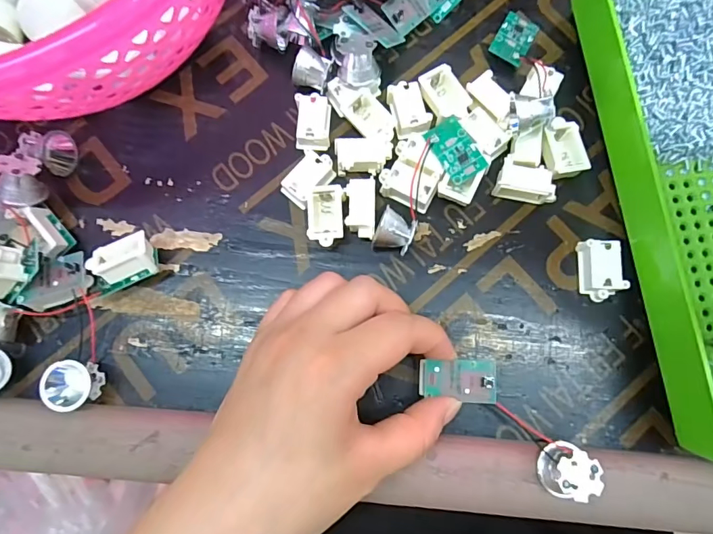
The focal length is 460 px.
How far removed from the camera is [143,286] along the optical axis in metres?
0.236

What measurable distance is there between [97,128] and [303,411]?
200mm

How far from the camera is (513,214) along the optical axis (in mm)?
239

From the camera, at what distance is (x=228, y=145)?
0.250 metres

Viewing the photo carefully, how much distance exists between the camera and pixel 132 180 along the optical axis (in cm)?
24.7

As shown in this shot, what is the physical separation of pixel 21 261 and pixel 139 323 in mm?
58

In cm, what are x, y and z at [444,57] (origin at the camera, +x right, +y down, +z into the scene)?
(5.0, -11.8, 25.7)

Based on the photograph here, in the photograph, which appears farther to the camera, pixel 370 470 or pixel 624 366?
pixel 624 366

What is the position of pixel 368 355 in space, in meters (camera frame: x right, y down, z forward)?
(0.005, 0.034, 0.174)

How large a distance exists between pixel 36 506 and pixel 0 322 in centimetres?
41.9

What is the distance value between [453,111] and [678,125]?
110 mm

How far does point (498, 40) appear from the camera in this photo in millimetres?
248

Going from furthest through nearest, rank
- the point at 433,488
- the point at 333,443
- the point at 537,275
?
the point at 537,275 > the point at 433,488 > the point at 333,443

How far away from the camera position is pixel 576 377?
0.736 ft

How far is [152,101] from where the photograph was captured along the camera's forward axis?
0.830 ft

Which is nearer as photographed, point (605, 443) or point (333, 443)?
point (333, 443)

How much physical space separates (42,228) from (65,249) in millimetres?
14

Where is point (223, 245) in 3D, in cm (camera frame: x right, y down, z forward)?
(-7.0, -1.1, 24.0)

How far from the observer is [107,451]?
21.0 centimetres

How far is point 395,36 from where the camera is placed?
0.797 feet

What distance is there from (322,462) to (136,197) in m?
0.172

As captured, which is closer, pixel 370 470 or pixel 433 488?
pixel 370 470

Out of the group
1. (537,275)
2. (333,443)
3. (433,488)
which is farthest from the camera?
(537,275)
